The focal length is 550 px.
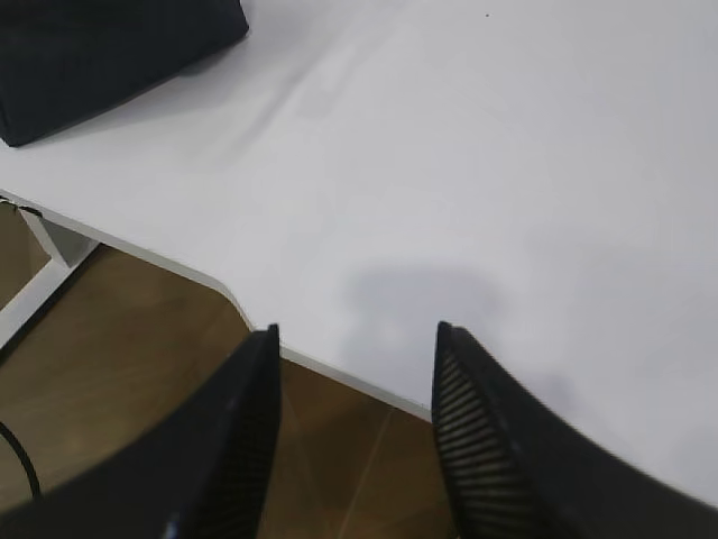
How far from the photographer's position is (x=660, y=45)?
572mm

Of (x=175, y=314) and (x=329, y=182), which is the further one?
(x=175, y=314)

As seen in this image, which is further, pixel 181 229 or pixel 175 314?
pixel 175 314

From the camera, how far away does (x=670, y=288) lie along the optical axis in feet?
1.299

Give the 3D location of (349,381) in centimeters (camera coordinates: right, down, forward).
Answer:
(-0.8, 8.5, 35.2)

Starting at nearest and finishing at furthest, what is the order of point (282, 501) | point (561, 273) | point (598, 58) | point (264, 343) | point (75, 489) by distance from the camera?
point (75, 489), point (264, 343), point (561, 273), point (598, 58), point (282, 501)

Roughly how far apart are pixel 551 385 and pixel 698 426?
0.292 feet

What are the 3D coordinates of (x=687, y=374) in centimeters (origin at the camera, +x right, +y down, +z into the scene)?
(20.9, 8.1, 35.7)

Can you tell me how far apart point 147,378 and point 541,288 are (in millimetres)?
967

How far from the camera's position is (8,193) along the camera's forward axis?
0.415 metres

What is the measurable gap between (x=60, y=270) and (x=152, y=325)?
221 mm

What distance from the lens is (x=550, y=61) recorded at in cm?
54.7

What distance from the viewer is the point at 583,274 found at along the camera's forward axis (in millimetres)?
399

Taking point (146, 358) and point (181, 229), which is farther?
point (146, 358)

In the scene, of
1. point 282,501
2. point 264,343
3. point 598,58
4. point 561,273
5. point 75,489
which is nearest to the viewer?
point 75,489

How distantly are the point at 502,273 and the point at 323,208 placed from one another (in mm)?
141

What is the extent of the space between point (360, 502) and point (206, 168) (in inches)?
33.06

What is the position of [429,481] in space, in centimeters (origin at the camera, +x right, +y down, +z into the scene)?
(13.4, 45.9, 109.3)

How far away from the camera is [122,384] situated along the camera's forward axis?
3.698 feet

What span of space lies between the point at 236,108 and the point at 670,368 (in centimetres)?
38.8

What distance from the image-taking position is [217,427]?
0.080m

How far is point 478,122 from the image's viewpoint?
0.489m

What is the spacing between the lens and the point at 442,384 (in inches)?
4.44
